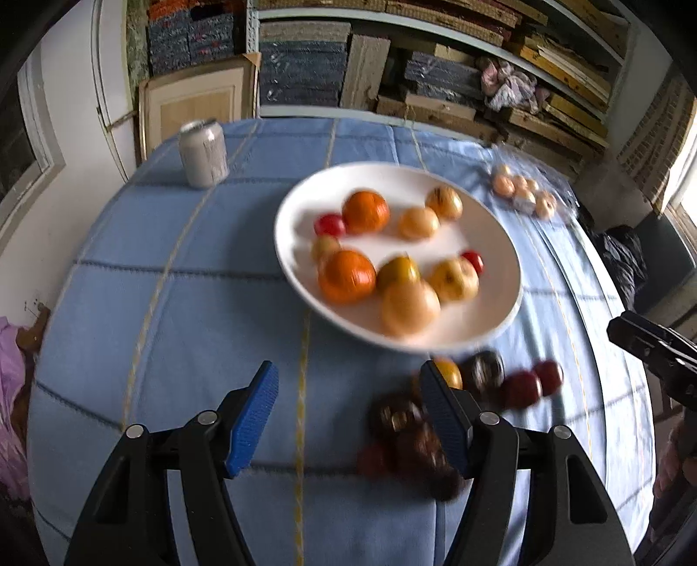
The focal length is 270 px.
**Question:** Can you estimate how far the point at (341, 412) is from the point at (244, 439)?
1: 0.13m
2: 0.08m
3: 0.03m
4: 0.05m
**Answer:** 1

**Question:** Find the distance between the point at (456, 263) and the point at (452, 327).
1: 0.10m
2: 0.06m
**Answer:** 2

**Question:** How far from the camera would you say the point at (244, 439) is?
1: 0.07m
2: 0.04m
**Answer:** 1

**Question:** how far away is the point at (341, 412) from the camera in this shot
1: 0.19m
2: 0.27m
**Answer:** 1

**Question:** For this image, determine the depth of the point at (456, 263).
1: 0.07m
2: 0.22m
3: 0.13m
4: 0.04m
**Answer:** 2

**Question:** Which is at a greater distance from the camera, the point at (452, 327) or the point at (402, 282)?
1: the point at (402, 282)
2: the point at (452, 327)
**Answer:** 2

